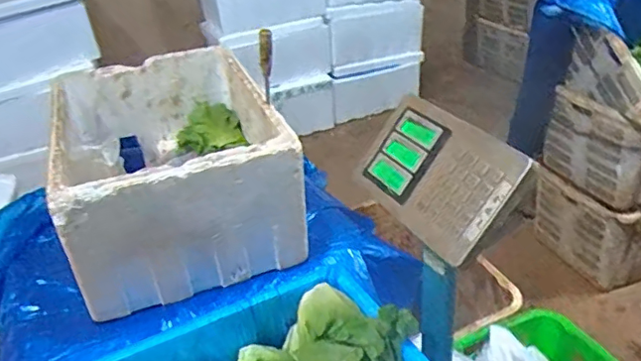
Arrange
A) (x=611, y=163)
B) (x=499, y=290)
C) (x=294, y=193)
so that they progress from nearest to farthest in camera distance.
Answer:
(x=294, y=193), (x=499, y=290), (x=611, y=163)

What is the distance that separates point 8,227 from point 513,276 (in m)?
1.649

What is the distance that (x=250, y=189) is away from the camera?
1.029 metres

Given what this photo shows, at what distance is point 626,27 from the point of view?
1693 mm

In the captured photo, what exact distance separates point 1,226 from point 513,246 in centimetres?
168.0

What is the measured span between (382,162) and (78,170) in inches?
24.59

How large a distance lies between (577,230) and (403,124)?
1.418m

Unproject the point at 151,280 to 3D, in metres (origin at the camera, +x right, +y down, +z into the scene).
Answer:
(-0.311, 0.183, 1.032)

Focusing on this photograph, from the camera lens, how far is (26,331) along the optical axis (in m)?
1.056

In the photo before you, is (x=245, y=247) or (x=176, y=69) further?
(x=176, y=69)

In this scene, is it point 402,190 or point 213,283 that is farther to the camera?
point 213,283

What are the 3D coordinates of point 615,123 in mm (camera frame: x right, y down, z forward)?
(861, -166, 1637)

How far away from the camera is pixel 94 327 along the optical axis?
103.4 centimetres

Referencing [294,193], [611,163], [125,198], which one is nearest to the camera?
[125,198]

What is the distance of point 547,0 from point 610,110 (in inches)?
14.56

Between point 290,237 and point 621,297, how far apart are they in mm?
1355

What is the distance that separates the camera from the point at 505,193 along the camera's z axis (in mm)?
618

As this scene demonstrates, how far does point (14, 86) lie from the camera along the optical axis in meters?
2.422

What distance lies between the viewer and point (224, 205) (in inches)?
40.31

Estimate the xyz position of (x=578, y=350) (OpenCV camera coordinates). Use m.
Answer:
(0.665, 0.438, 1.445)

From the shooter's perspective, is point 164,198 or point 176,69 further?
point 176,69

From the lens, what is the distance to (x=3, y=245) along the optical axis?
1310 millimetres

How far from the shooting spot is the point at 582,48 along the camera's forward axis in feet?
5.319
